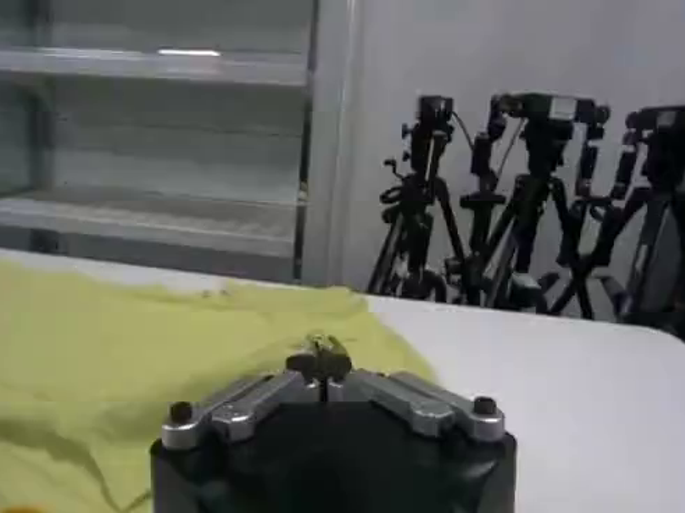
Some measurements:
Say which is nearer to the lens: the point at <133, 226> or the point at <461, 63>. point at <133, 226>
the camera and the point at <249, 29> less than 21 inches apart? no
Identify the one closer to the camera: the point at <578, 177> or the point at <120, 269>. point at <120, 269>
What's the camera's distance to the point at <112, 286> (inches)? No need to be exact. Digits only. 20
